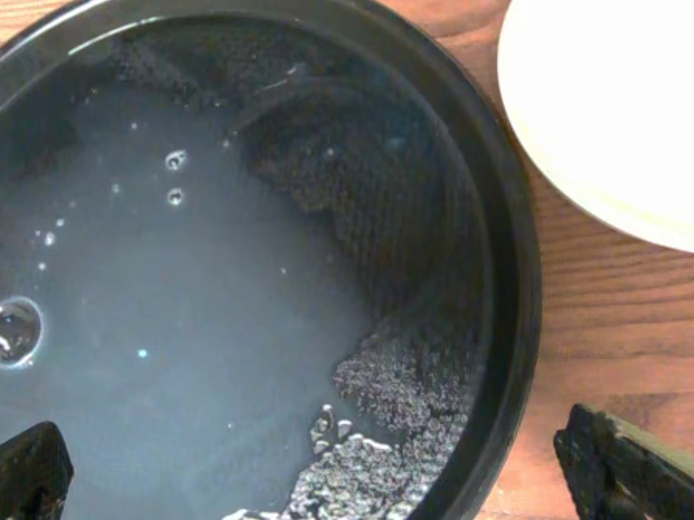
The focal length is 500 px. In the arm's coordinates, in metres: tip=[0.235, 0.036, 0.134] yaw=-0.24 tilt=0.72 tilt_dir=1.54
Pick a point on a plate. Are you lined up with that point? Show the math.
Plate: pixel (677, 121)
Where the gripper would land if lowered straight down: (355, 431)
Gap right in the image: about 0.156 m
Gap up in the image: about 0.142 m
Image right, in the arm's axes = (cos(yaw), sin(yaw)) = (cos(-0.24), sin(-0.24)) = (0.971, -0.238)
Image up, in the arm's axes = (-sin(yaw), cos(yaw)) = (0.238, 0.971)
Move = gap right * image right + gap up * image up = 0.156 * (0.971, -0.238) + 0.142 * (0.238, 0.971) = (0.185, 0.101) m
Target = tip + move = (0.235, 0.036) + (0.185, 0.101) = (0.420, 0.137) m
Distance to move = sqrt(0.185^2 + 0.101^2) = 0.211 m
Lined up (within 0.02 m)? 0.211 >= 0.02, so no
